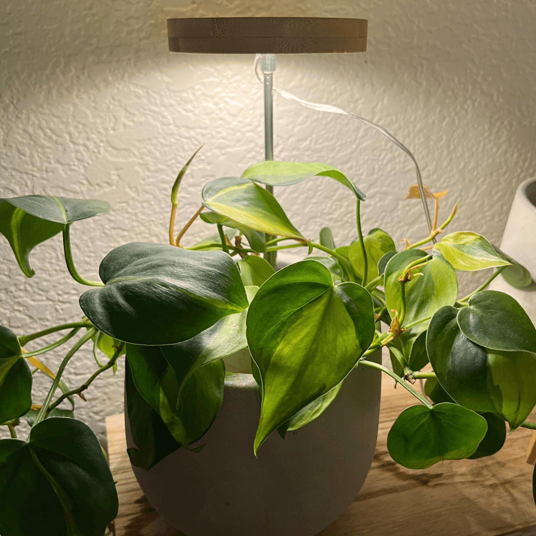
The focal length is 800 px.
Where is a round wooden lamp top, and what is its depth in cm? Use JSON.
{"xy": [267, 34], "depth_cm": 44.2}
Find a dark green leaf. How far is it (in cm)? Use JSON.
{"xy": [304, 338], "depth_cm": 32.6}
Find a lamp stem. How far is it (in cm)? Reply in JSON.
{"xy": [268, 126], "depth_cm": 51.6}
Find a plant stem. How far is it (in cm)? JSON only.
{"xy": [61, 370], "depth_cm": 38.2}
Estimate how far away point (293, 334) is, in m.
0.33
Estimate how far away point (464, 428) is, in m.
0.36
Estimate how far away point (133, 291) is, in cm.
31.5
